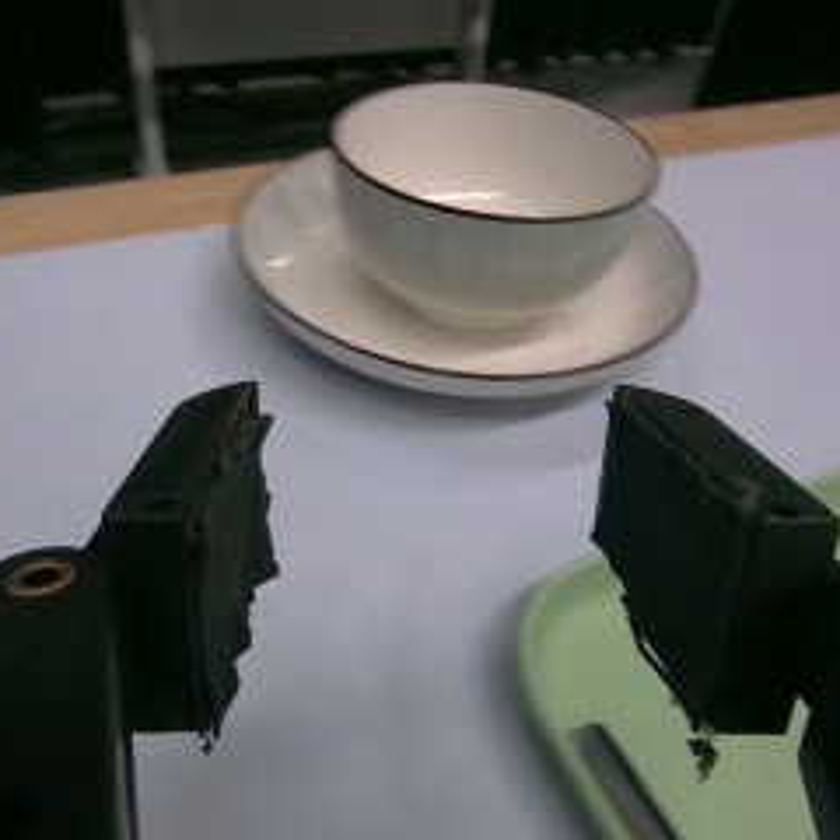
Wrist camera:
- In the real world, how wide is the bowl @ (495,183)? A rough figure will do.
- 10 cm
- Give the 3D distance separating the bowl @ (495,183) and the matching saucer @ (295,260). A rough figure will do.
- 9 cm
